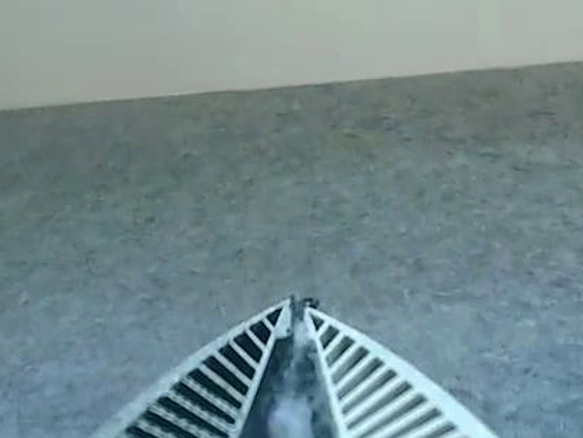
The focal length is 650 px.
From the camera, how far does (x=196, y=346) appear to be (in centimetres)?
33.1

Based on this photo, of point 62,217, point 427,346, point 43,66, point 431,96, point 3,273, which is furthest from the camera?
point 43,66

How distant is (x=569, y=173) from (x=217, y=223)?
0.218m

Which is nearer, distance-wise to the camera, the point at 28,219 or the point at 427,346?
the point at 427,346

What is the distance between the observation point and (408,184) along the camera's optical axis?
406 millimetres

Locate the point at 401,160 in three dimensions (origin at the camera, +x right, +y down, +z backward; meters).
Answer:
(0.073, -0.039, -0.427)

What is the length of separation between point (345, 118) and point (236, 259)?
0.513ft

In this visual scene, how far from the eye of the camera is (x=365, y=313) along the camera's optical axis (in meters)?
0.331

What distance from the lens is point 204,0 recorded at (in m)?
0.484

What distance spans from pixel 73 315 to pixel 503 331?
226 millimetres

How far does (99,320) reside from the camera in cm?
35.5

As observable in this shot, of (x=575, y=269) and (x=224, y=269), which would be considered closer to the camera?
(x=575, y=269)

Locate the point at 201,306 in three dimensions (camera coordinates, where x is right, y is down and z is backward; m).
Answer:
(-0.048, 0.047, -0.351)

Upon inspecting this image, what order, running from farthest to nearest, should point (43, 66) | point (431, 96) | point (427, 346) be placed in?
1. point (43, 66)
2. point (431, 96)
3. point (427, 346)

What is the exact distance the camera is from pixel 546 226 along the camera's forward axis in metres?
0.360

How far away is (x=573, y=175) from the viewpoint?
39.1 centimetres

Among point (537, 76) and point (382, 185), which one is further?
point (537, 76)

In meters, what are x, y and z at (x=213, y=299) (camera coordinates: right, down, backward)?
(-0.042, 0.044, -0.355)

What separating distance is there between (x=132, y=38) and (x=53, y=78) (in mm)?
80

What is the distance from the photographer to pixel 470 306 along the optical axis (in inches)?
12.75

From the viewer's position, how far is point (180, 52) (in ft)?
1.683

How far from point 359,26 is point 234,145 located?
0.132 meters

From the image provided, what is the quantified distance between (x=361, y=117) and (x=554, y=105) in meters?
0.137
